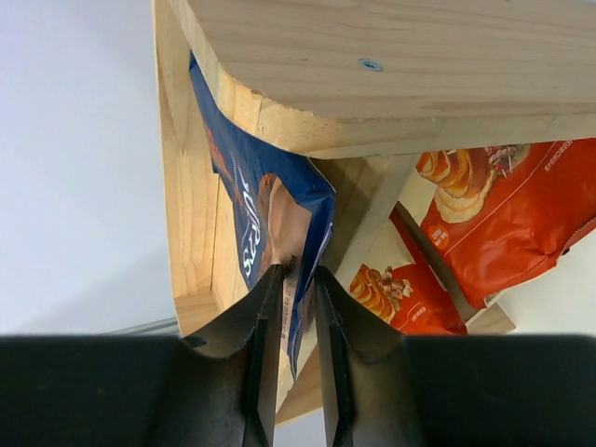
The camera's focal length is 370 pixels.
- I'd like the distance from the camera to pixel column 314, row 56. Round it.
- Roughly 5 in.
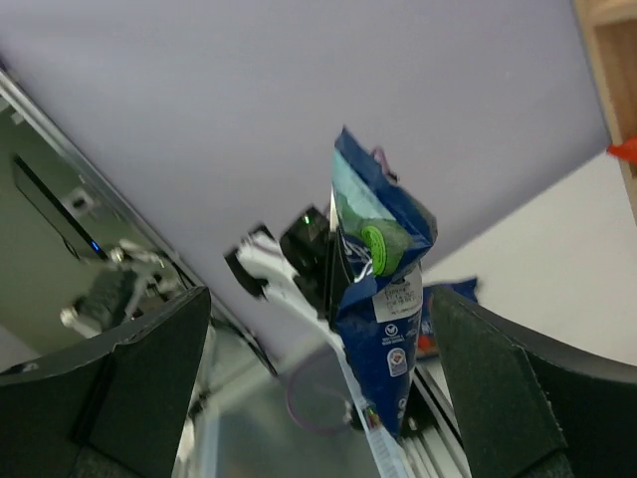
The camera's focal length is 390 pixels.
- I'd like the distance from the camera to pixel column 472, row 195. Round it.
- Roughly 37 in.
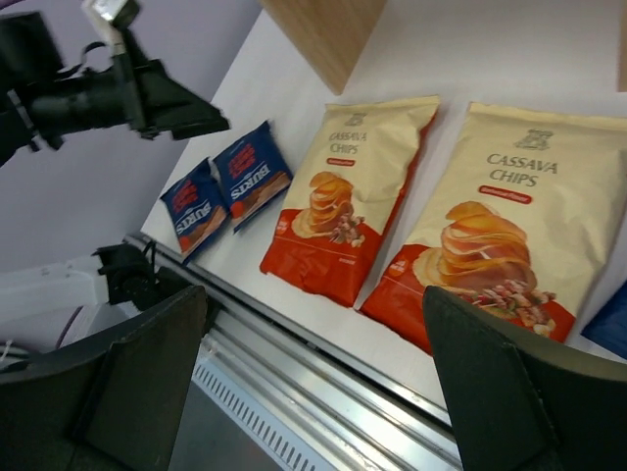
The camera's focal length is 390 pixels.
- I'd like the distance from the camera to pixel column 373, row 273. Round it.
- Roughly 18 in.
